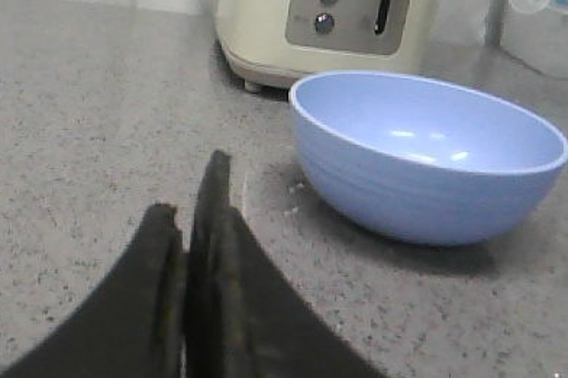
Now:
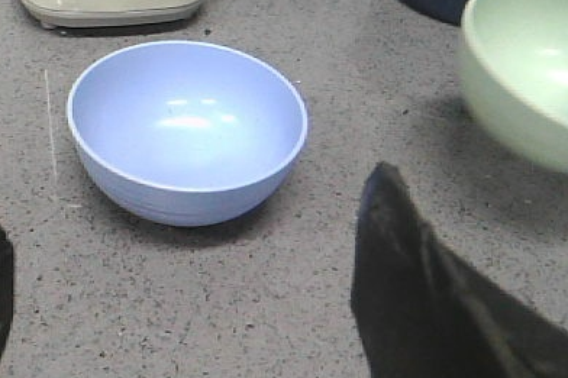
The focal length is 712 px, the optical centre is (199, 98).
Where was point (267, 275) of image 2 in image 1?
[519, 314]
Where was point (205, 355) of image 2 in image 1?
[448, 367]
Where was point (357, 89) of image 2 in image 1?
out of view
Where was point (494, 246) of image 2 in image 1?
out of view
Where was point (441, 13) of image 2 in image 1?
out of view
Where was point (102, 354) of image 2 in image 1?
hidden
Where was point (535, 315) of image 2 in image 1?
on the gripper
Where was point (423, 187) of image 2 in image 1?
out of view
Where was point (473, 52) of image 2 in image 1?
out of view
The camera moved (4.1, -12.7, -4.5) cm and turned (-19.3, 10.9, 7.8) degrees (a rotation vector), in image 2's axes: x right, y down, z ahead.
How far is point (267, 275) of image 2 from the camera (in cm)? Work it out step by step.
Match in image 1: (519, 314)
Lens distortion: small
Without the rotation = (519, 314) rotated by (19.3, -10.9, -7.8) degrees = (367, 30)
Disparity in y = 30 - 275 = -245 px
Pixels from centre = 30 - 98 = -68 px
Depth = (focal length · move down - pixels from centre · move ahead) / disparity = (712 · (-12.7) - (-68) · (-4.5)) / (-245) = (-9042.4 - 306) / (-245) = -9348.4 / (-245) = 38.2 cm
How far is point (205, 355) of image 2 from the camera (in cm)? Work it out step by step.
Match in image 1: (448, 367)
Lens distortion: small
Without the rotation = (448, 367) rotated by (19.3, -10.9, -7.8) degrees = (308, 86)
Disparity in y = 86 - 355 = -269 px
Pixels from centre = 86 - 98 = -12 px
Depth = (focal length · move down - pixels from centre · move ahead) / disparity = (712 · (-12.7) - (-12) · (-4.5)) / (-269) = (-9042.4 - 54) / (-269) = -9096.4 / (-269) = 33.8 cm
